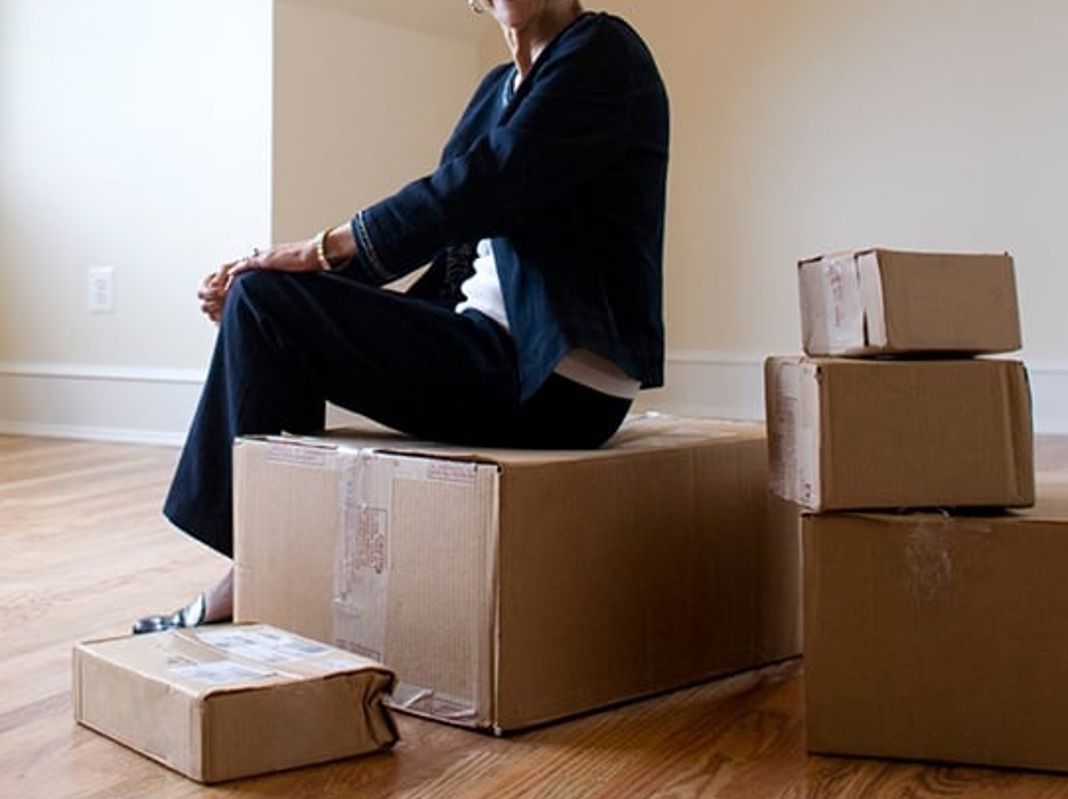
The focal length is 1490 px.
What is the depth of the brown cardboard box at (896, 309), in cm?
144.2
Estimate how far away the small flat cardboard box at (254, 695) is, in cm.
140.8
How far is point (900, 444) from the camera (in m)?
1.420
